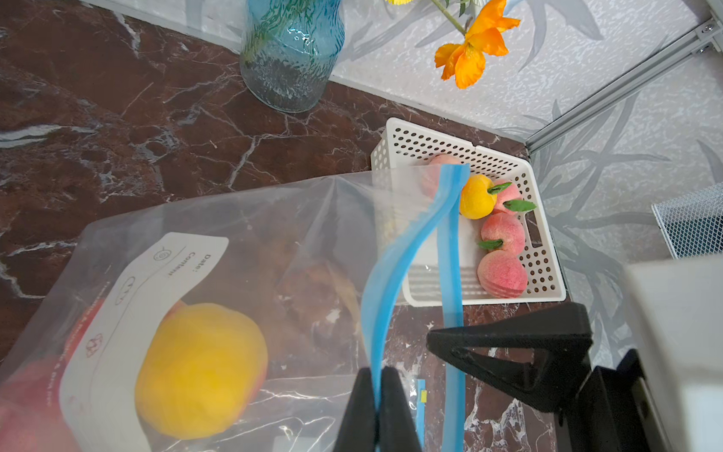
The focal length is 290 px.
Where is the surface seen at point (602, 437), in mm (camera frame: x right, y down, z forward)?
(105, 86, 121)

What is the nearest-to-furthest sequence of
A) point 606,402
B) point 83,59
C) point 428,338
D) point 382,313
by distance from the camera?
point 382,313
point 606,402
point 428,338
point 83,59

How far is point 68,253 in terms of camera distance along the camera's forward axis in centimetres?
29.1

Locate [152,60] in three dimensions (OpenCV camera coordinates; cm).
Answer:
(-26.6, -19.9, 38.1)

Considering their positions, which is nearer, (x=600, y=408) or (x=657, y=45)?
(x=600, y=408)

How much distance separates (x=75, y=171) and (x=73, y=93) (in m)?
0.09

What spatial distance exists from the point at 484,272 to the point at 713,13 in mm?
578

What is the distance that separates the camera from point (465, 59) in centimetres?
24.7

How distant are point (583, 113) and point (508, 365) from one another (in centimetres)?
76.1

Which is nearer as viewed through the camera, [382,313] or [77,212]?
[382,313]

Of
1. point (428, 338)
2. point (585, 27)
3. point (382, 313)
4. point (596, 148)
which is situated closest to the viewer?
point (382, 313)

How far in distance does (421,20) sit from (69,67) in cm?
46.8

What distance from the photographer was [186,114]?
37.9 cm

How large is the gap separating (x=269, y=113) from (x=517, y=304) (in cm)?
53.6

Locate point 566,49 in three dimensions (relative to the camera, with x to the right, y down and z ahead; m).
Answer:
(0.403, -0.326, 0.532)

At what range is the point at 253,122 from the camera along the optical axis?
41.6 centimetres

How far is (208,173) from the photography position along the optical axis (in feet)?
1.21

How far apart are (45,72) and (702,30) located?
998 millimetres

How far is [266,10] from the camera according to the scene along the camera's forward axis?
335 mm

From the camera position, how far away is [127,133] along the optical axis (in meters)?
0.34

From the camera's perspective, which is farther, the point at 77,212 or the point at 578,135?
the point at 578,135

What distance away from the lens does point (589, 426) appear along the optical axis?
0.13 metres

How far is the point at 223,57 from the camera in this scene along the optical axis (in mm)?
428
